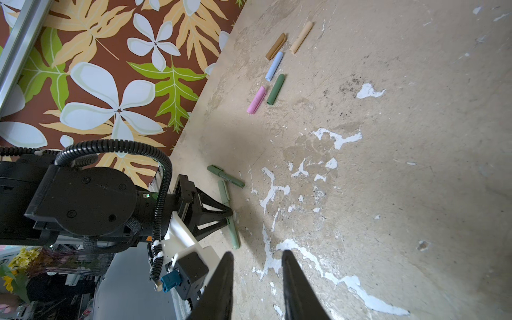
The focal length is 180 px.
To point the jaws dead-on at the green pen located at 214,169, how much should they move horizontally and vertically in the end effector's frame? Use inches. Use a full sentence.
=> It's 3.5 in to the left and 4.6 in down in the gripper's frame.
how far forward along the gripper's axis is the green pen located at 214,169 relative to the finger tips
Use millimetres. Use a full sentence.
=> Depth-wise, along the approach, the green pen located at 214,169 lies in front of the fingers by 293 mm.
